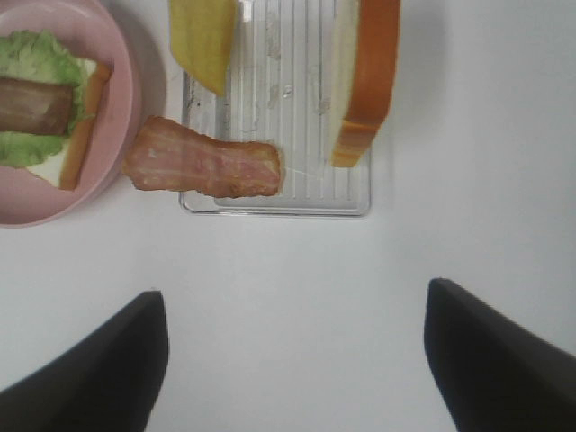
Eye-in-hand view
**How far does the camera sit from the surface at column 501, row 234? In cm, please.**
32cm

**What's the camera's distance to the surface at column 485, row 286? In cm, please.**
32cm

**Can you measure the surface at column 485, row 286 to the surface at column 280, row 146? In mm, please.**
179mm

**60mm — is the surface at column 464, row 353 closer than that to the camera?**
No

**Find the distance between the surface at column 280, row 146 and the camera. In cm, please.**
35cm

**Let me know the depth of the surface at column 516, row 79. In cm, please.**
32cm

